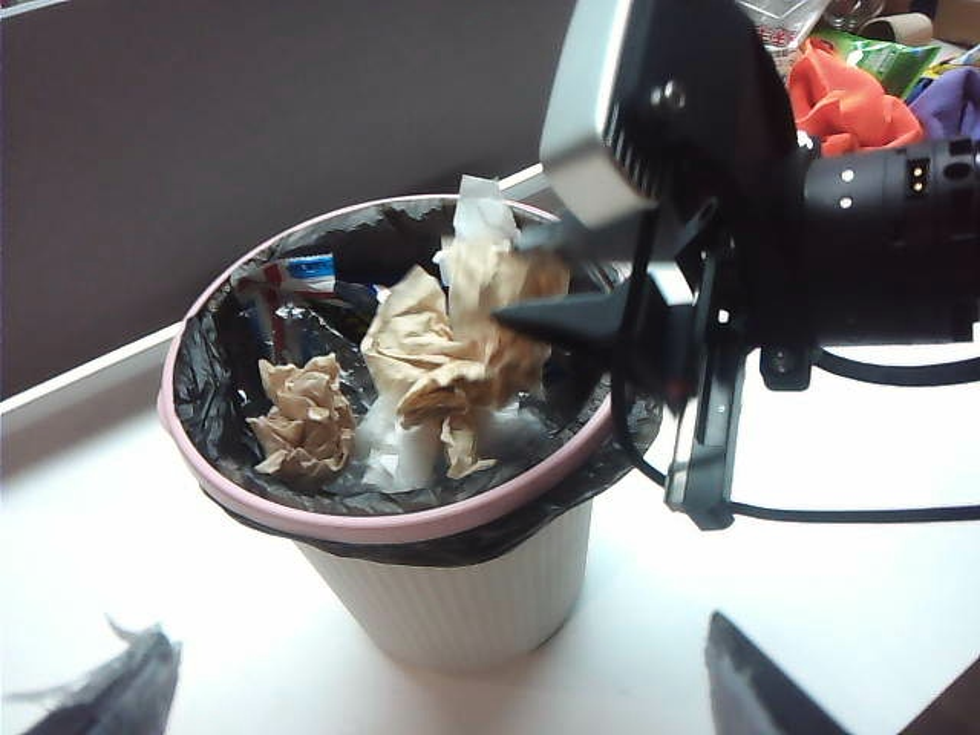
Question: Would you disagree or agree that, from the camera's view, the black liner near x=375, y=241 is not on the gripper's left?
a. agree b. disagree
Answer: b

Question: Does hugging the left side of the frame give more or less clearance from the paper near x=303, y=435 than hugging the right side?
a. more b. less
Answer: b

